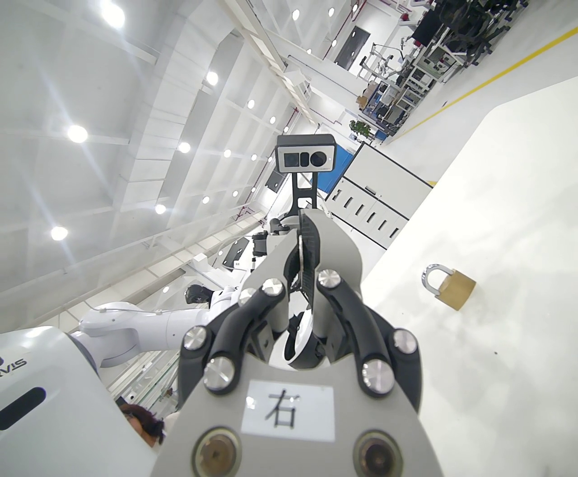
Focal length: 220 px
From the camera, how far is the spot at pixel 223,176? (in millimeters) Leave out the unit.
5452

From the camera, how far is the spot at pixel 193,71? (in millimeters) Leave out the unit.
3138

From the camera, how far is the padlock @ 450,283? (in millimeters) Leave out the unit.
258

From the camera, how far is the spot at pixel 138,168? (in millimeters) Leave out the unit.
3276

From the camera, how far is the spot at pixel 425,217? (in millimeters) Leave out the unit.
477

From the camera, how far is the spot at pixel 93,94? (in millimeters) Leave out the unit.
2341

